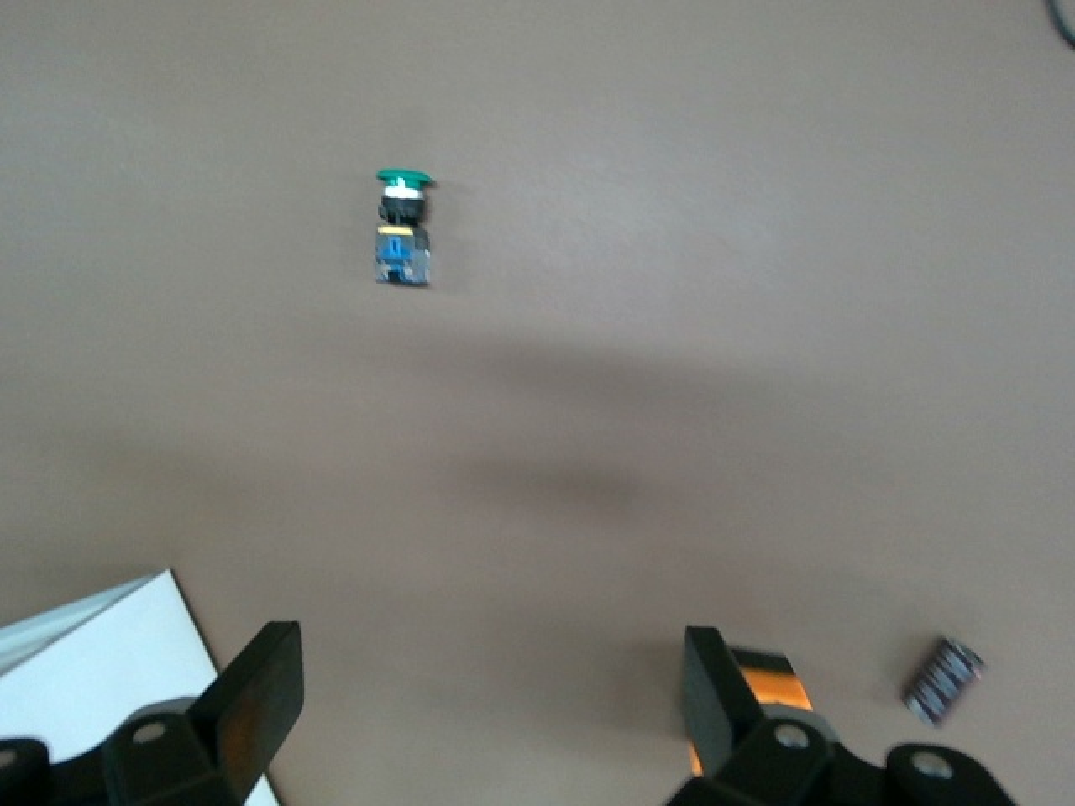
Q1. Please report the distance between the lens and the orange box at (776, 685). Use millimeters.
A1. ~483mm

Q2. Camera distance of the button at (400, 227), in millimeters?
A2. ~456mm

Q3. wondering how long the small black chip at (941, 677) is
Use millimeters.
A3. ~66mm

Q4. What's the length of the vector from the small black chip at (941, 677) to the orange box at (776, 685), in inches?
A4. ~5in

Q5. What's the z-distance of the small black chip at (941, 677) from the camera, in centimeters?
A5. ~49cm

